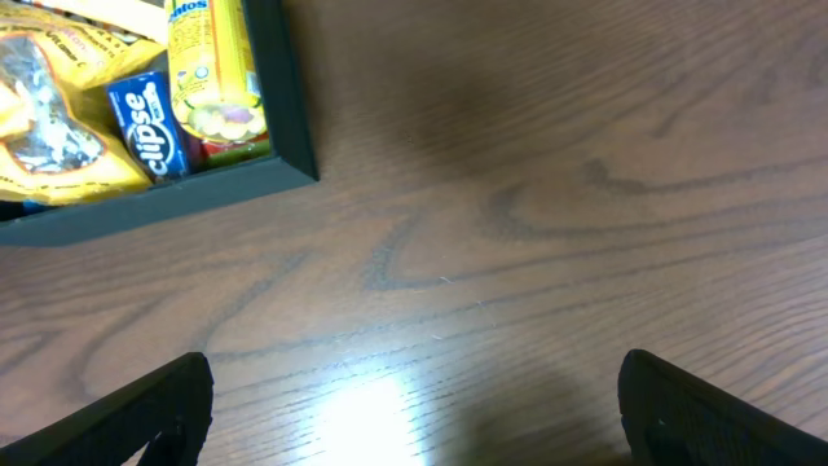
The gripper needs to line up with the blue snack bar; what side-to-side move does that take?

6.6 in to the left

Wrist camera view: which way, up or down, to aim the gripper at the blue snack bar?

up

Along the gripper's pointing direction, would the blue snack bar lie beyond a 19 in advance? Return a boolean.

false

